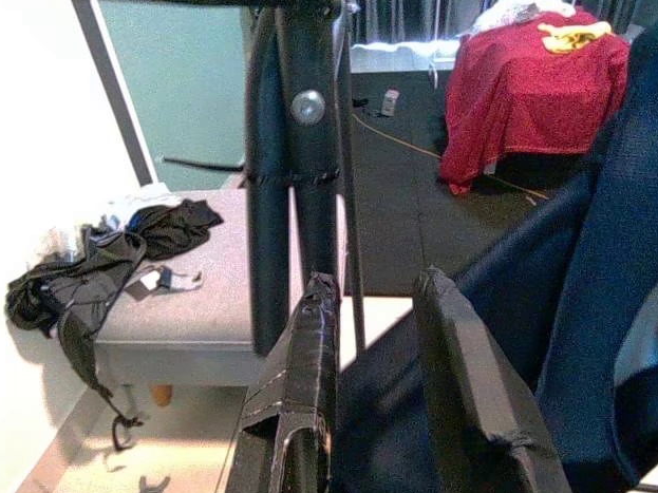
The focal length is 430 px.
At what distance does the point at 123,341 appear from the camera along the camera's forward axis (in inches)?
29.57

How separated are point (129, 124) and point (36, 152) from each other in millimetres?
316

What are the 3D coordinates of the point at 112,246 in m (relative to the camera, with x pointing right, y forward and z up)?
(-0.425, 0.843, 0.000)

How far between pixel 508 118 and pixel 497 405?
5.351 feet

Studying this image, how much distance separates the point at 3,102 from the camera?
0.768 meters

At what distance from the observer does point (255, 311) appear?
0.168m

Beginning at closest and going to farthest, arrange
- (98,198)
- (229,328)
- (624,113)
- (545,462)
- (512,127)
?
1. (545,462)
2. (624,113)
3. (229,328)
4. (98,198)
5. (512,127)

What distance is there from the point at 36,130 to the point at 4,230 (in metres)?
0.208

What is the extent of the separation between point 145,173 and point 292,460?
1260 mm

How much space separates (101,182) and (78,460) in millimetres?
622

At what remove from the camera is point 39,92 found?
842 millimetres

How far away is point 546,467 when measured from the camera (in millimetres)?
59

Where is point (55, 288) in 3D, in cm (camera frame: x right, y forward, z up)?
(-48.4, 76.1, -7.5)

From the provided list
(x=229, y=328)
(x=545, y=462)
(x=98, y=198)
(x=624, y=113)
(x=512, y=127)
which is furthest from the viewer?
(x=512, y=127)

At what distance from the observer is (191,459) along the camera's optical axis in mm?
916

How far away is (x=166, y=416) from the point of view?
100.4 cm

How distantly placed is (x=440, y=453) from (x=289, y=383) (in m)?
0.030

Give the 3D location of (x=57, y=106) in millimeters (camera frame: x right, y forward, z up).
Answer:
(-559, 883, 290)

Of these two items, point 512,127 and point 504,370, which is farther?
point 512,127

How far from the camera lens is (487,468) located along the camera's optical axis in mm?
63

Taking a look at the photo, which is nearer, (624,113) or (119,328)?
(624,113)

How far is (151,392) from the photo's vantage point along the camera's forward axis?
1.008 metres
